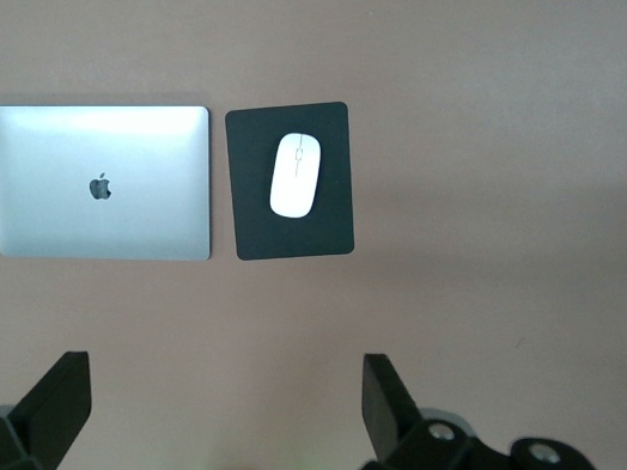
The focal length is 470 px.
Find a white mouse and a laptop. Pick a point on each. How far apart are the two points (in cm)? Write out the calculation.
White mouse: at (297, 158), depth ≈ 60.8 cm
Laptop: at (105, 182), depth ≈ 63.7 cm
Offset in the image plane ≈ 26.2 cm
Depth offset = 63.7 - 60.8 = 2.9 cm
Total distance = √(offset in the image plane² + depth offset²) = √(26.2² + 2.9²) = 26.4 cm
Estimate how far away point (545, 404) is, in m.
0.674
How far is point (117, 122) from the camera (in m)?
0.623
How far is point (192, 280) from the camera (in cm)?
66.3
